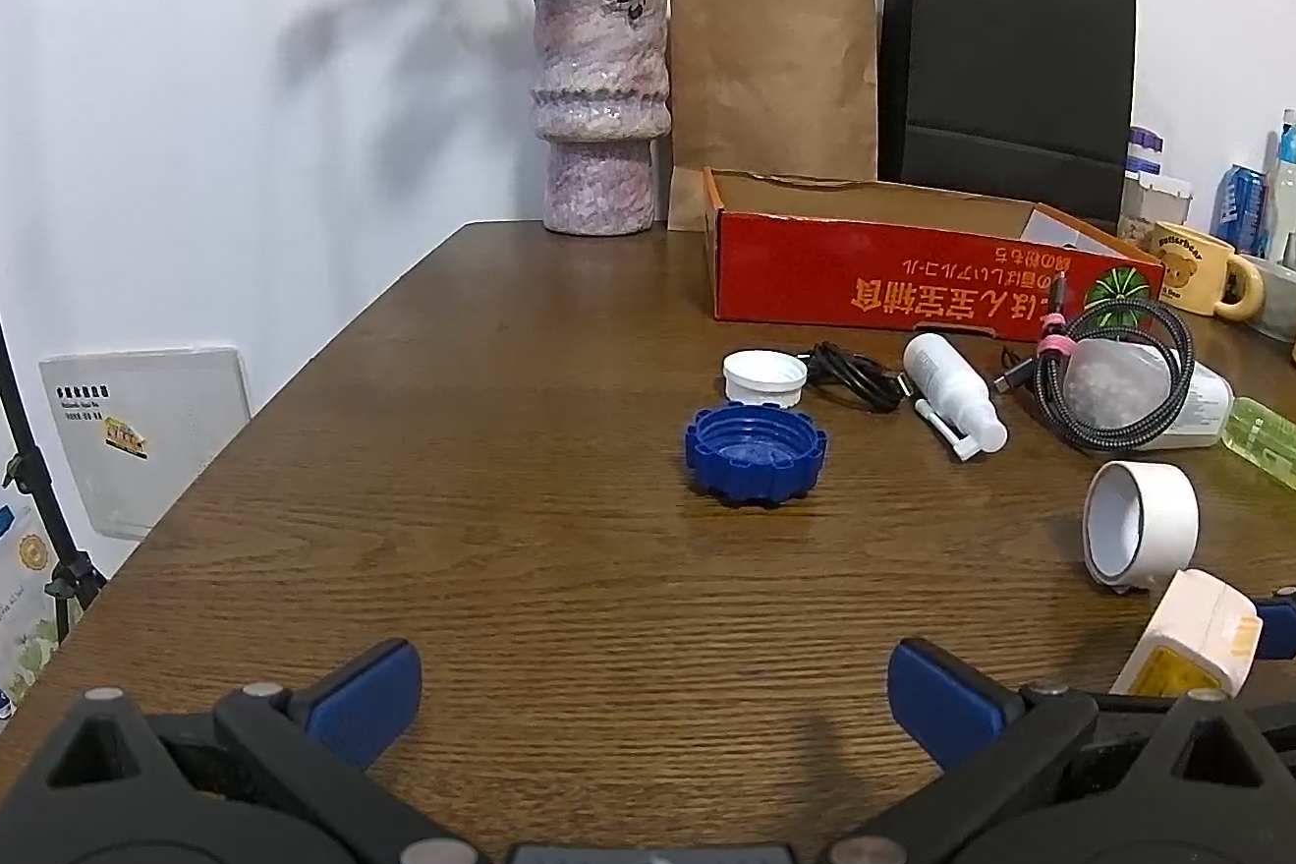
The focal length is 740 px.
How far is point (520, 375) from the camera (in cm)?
38.5
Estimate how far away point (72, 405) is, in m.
0.89
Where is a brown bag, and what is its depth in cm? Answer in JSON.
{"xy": [771, 62], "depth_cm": 63.5}
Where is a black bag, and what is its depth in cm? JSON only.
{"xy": [1006, 58], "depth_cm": 57.2}
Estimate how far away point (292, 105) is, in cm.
71.0
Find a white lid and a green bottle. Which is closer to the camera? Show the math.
White lid: at (756, 369), depth ≈ 35.2 cm
Green bottle: at (1274, 443), depth ≈ 29.5 cm
Depths: 29.5 < 35.2
Closer: green bottle
